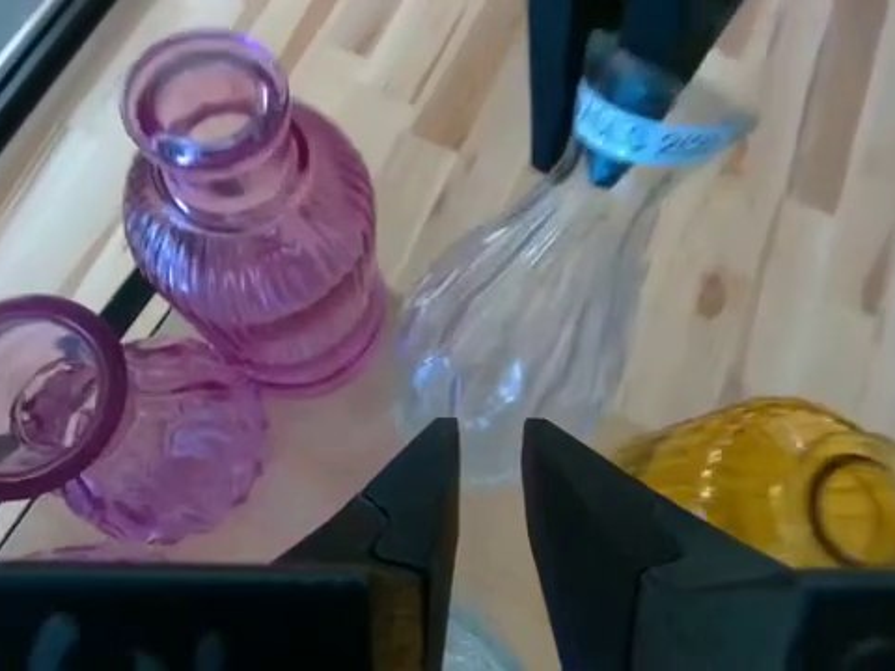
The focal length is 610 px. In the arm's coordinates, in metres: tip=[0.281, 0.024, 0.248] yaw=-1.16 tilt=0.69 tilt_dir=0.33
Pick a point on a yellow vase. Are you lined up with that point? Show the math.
Yellow vase: pixel (808, 485)
Going straight down, the gripper lands at: (430, 519)
Gap right in the picture ~ 0.072 m
Gap up in the picture ~ -0.004 m
Picture right, in the arm's axes = (cos(yaw), sin(yaw)) = (cos(-1.16), sin(-1.16)) = (0.399, -0.917)
Picture up, in the arm's axes = (-sin(yaw), cos(yaw)) = (0.917, 0.399)
Move = gap right * picture right + gap up * picture up = 0.072 * (0.399, -0.917) + (-0.004) * (0.917, 0.399) = (0.025, -0.068) m
Target = tip + move = (0.281, 0.024) + (0.025, -0.068) = (0.306, -0.044) m
Distance to move = sqrt(0.025**2 + (-0.068)**2) = 0.072 m
Lined up (within 0.02 m)? 0.072 >= 0.02, so no
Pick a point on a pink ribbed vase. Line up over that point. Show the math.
Pink ribbed vase: pixel (248, 211)
Going straight down, the gripper lands at: (430, 519)
Gap right in the picture ~ -0.050 m
Gap up in the picture ~ 0.048 m
Picture right, in the arm's axes = (cos(yaw), sin(yaw)) = (cos(-1.16), sin(-1.16)) = (0.399, -0.917)
Picture up, in the arm's axes = (-sin(yaw), cos(yaw)) = (0.917, 0.399)
Move = gap right * picture right + gap up * picture up = -0.050 * (0.399, -0.917) + 0.048 * (0.917, 0.399) = (0.024, 0.065) m
Target = tip + move = (0.281, 0.024) + (0.024, 0.065) = (0.305, 0.089) m
Distance to move = sqrt(0.024**2 + 0.065**2) = 0.069 m
Lined up already (within 0.02 m)? 0.069 >= 0.02, so no
